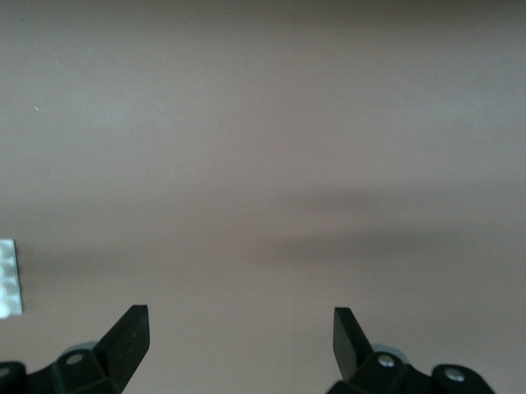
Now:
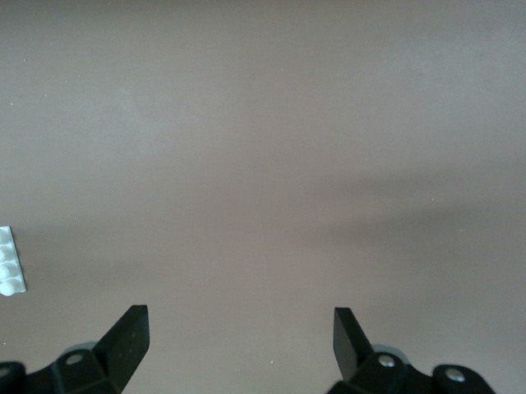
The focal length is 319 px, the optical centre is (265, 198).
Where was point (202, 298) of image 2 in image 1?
[218, 334]
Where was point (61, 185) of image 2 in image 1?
[78, 201]
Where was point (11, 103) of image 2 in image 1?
[36, 108]
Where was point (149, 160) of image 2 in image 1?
[179, 183]
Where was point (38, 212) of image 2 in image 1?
[48, 227]
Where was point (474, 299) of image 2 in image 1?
[498, 355]
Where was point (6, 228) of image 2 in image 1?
[10, 242]
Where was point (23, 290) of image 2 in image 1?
[19, 312]
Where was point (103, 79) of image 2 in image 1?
[140, 93]
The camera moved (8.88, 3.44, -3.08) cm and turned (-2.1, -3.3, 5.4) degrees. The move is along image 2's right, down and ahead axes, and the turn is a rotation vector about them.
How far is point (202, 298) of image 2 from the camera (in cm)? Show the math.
In image 1: (218, 334)
Lens distortion: small
With the camera's turn undone = (218, 334) rotated by (2.1, 3.3, -5.4) degrees = (249, 323)
Disparity in x = 249 - 202 = 47 px
Pixels from centre = 249 - 265 = -16 px
Depth = (focal length * move right - pixels from centre * move ahead) / disparity = (319 * 8.88 - (-16) * (-3.08)) / 47 = (2832.72 - 49.28) / 47 = 2783.44 / 47 = 59.2 cm
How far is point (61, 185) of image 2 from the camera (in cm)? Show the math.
In image 1: (78, 201)
Lens distortion: small
With the camera's turn undone = (78, 201) rotated by (2.1, 3.3, -5.4) degrees = (103, 206)
Disparity in x = 103 - 61 = 42 px
Pixels from centre = 103 - 265 = -162 px
Depth = (focal length * move right - pixels from centre * move ahead) / disparity = (319 * 8.88 - (-162) * (-3.08)) / 42 = (2832.72 - 498.96) / 42 = 2333.76 / 42 = 55.6 cm
